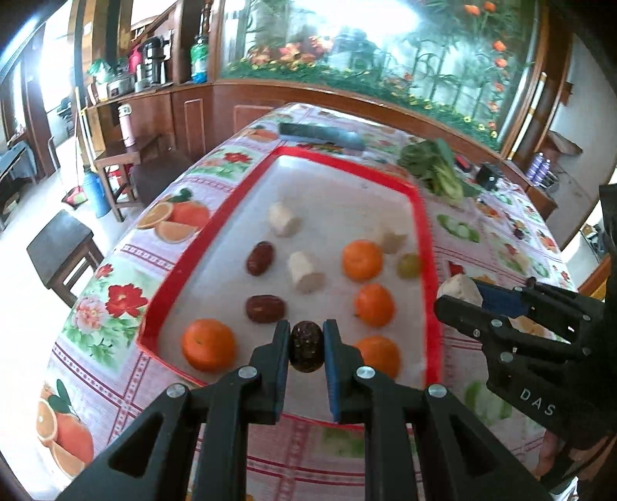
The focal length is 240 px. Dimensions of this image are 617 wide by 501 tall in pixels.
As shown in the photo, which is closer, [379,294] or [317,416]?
[317,416]

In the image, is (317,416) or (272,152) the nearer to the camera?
(317,416)

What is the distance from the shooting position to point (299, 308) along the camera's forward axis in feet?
0.593

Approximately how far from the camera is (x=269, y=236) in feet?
0.733

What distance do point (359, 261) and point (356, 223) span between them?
8.1 cm

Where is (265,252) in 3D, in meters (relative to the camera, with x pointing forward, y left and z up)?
(0.189, 0.032, 0.010)

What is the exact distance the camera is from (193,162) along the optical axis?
1263 mm

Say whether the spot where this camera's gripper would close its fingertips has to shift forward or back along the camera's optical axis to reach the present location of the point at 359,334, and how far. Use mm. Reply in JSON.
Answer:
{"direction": "forward", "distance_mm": 44}

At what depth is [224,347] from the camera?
131 millimetres

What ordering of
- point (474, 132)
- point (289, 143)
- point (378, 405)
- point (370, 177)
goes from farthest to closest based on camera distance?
point (474, 132) > point (289, 143) > point (370, 177) > point (378, 405)

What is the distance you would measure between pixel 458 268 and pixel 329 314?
0.593 ft

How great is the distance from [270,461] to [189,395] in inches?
3.58

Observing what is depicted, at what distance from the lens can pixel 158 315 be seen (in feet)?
0.461

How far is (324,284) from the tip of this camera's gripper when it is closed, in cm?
7.3

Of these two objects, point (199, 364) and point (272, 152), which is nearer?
point (199, 364)

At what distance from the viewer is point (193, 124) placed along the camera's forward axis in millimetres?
1081

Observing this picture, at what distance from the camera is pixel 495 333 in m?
0.084

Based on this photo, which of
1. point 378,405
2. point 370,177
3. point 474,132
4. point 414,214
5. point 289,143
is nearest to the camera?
point 378,405

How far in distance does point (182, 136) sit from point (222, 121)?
252 millimetres

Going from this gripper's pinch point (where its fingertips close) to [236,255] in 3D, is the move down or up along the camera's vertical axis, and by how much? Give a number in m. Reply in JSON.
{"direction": "up", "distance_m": 0.044}

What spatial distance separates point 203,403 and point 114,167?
5.616ft

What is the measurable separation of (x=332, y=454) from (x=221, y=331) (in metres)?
0.110

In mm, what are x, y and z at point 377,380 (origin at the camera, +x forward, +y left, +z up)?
(72, -25, -40)

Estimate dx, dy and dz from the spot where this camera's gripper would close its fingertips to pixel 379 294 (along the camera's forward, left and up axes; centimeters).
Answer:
(3.7, -5.4, 1.3)

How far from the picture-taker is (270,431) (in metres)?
0.123

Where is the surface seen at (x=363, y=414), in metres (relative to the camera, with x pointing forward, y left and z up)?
(0.065, -0.019, -0.049)

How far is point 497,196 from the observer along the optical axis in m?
0.437
